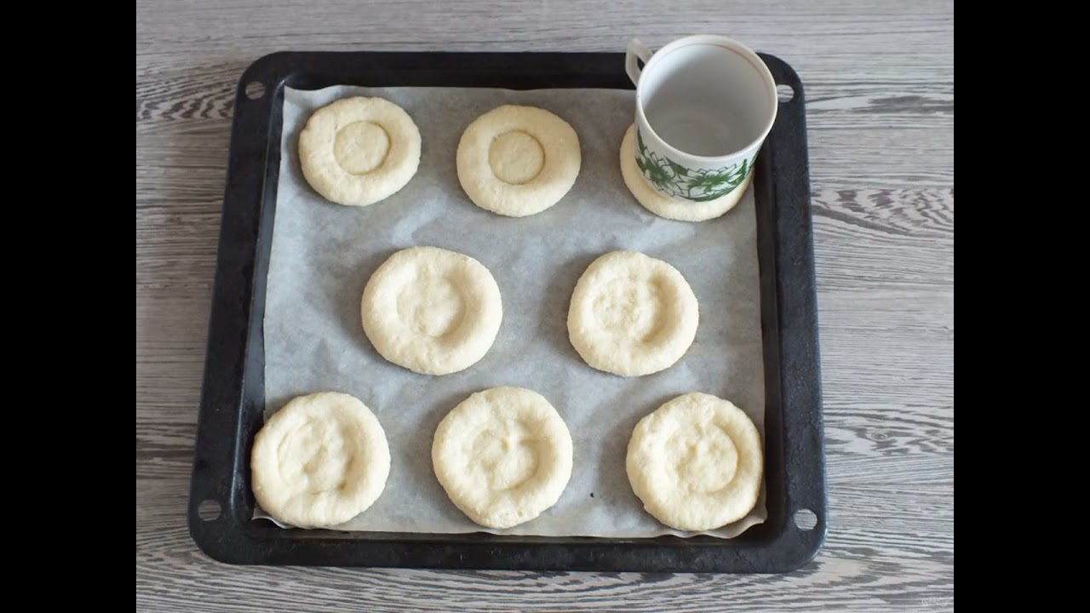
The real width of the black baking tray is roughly 16.0 inches.
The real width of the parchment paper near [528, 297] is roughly 13.8 inches.
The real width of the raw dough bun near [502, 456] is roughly 3.7 inches.
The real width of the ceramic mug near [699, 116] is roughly 3.7 inches.
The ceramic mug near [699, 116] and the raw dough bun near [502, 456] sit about 10.7 inches from each other.
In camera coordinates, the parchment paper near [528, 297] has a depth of 35.2 inches.
